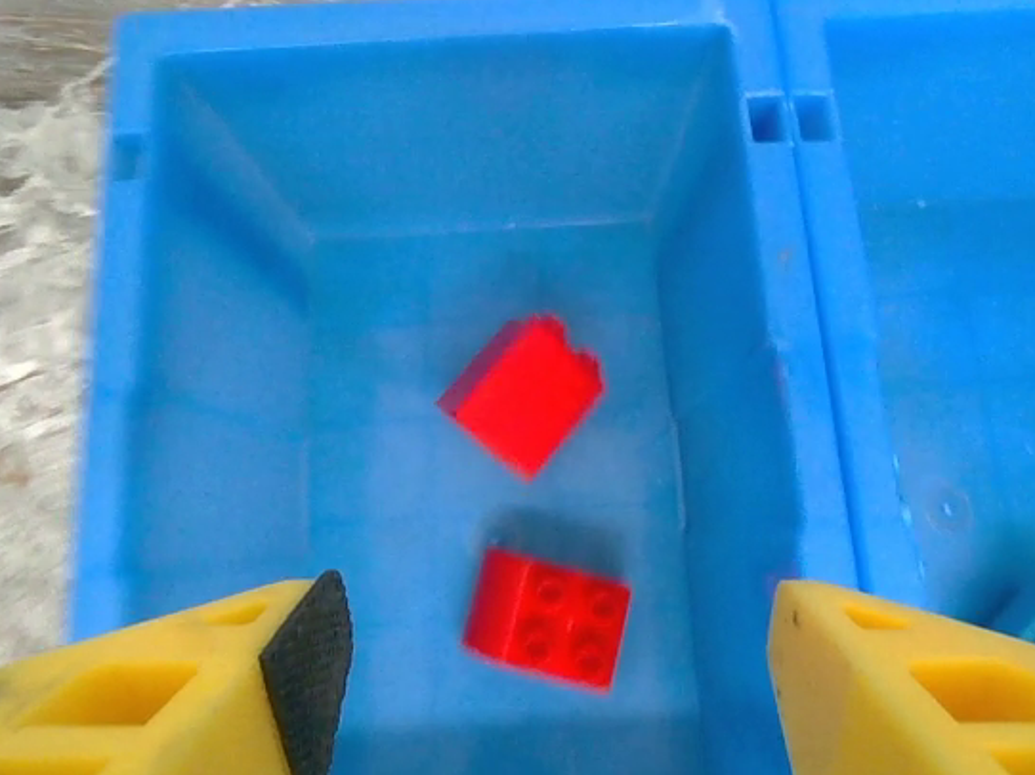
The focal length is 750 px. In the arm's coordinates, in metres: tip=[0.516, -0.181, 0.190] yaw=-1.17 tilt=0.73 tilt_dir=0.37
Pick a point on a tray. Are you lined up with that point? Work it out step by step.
Tray: at (419, 23)
Going straight down, the gripper lands at: (543, 587)
Error right in the picture ≈ -0.029 m
Error up in the picture ≈ 0.125 m
Picture right, in the arm's axes = (cos(yaw), sin(yaw)) = (cos(-1.17), sin(-1.17)) = (0.390, -0.921)
Picture up, in the arm's axes = (-sin(yaw), cos(yaw)) = (0.921, 0.390)
Move = error right × picture right + error up × picture up = -0.029 × (0.390, -0.921) + 0.125 × (0.921, 0.390) = (0.104, 0.075) m
Target = tip + move = (0.516, -0.181) + (0.104, 0.075) = (0.620, -0.106) m
Length of the move = √(0.104² + 0.075²) = 0.128 m
Lined up (within 0.02 m)? 0.128 ≥ 0.02, so no
